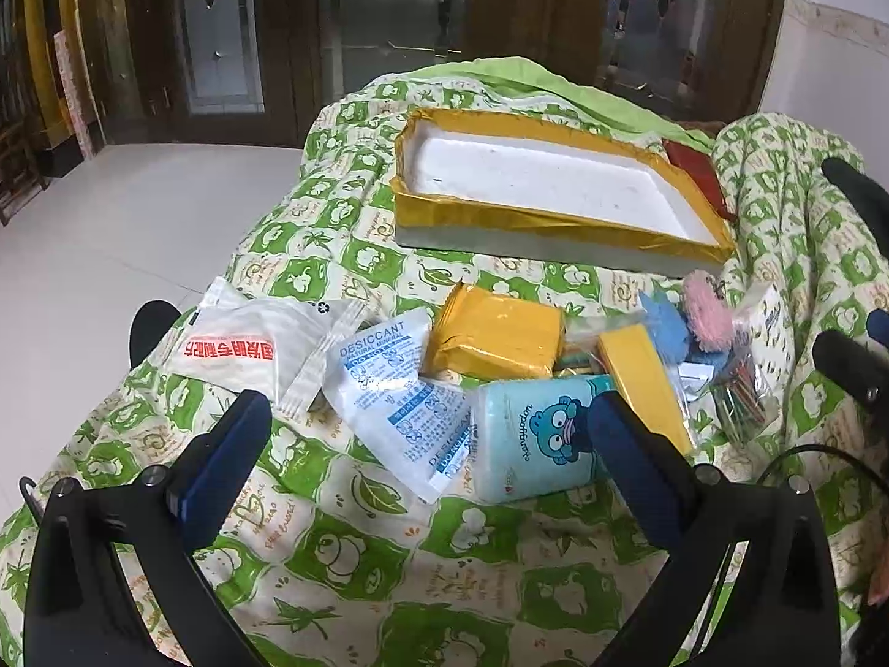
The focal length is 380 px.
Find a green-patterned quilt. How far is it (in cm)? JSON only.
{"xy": [372, 557], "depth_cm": 12.7}
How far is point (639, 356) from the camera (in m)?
0.179
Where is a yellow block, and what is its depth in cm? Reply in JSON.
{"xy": [648, 386], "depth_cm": 16.8}
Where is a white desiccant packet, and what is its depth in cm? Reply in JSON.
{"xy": [399, 398], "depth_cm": 16.5}
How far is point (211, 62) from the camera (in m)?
1.217
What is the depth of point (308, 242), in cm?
26.4
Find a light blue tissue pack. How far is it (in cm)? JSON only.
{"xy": [534, 434], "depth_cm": 15.0}
